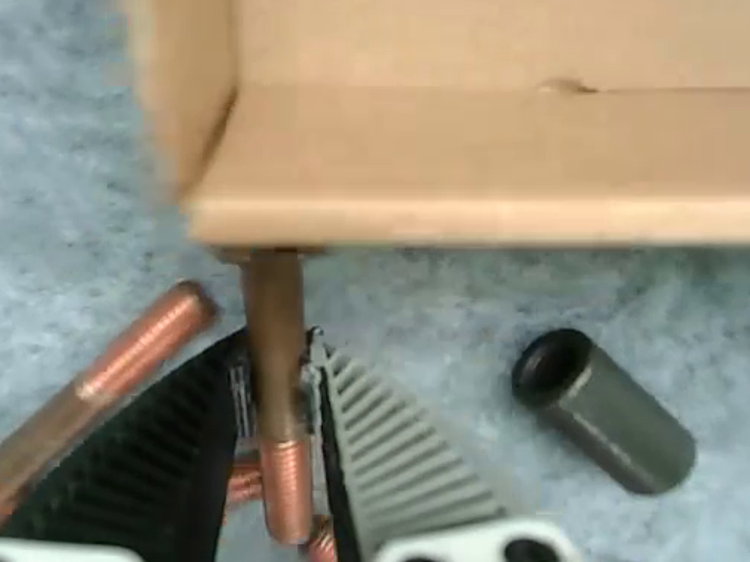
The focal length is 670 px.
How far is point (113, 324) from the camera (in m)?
0.14
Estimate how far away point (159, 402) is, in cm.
10.8
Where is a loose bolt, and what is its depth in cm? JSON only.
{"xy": [76, 400], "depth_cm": 13.4}
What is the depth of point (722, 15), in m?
0.10
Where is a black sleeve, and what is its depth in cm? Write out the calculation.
Position in the image: (601, 409)
Opposite edges: (526, 347), (686, 478)
Span in the image = sqrt((686 - 526)**2 + (478 - 347)**2) = 207 px
True span ~ 3.8 cm
Distance from the camera = focal length * true span / span in the image = 670 * 3.8 / 207 = 12.3 cm
